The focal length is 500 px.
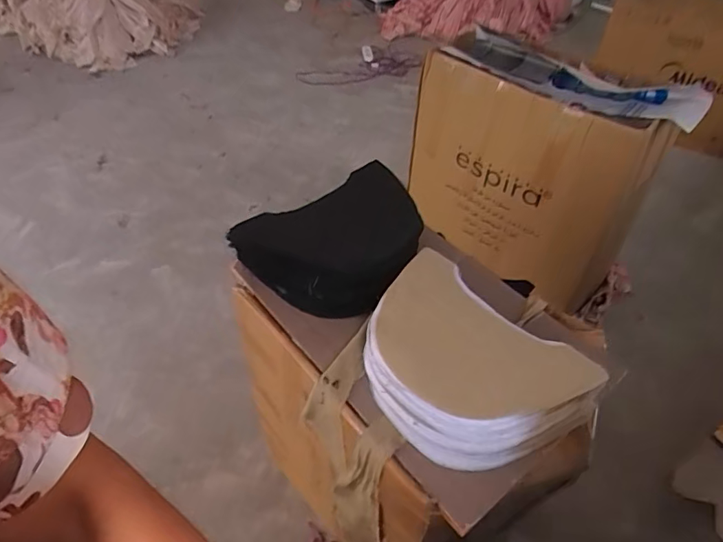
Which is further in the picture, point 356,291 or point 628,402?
point 628,402

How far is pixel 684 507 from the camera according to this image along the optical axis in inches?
47.00

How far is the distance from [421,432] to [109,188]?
191.7 cm

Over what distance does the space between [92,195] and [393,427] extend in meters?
1.88

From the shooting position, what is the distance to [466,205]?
5.133 feet

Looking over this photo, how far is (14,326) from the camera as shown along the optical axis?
22.2 cm

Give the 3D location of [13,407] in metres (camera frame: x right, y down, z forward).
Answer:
(-0.153, 0.060, 0.218)

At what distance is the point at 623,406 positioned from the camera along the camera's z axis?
1.45 meters

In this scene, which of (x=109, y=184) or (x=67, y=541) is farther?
(x=109, y=184)

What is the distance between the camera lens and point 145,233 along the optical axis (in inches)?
72.61

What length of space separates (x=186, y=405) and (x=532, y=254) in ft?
3.56

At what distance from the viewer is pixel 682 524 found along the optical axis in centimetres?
116.4

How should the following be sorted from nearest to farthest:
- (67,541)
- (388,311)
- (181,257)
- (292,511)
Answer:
1. (67,541)
2. (388,311)
3. (292,511)
4. (181,257)

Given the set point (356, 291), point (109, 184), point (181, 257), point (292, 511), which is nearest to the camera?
point (356, 291)

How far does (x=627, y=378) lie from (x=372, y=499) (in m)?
1.09

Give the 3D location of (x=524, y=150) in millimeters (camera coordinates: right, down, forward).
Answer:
(433, -321, 1321)

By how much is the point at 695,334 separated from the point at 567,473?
1164 millimetres

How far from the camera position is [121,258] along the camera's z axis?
1.80 metres

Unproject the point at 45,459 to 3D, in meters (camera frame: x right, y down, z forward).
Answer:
(-0.150, 0.090, 0.236)

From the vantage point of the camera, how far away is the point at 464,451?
616 millimetres

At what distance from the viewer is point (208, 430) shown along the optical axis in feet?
4.39

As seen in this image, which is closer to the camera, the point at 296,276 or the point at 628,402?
the point at 296,276

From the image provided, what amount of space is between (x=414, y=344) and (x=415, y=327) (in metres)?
0.03
